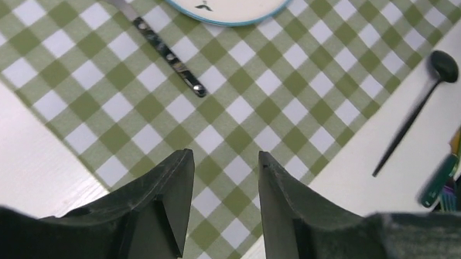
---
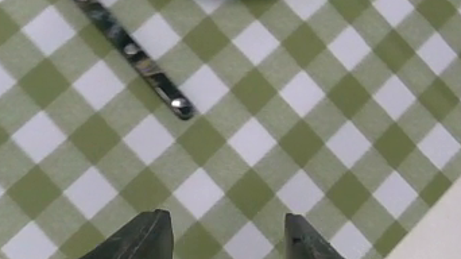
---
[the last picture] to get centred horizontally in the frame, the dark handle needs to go right.
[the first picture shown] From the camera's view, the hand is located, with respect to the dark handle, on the right.
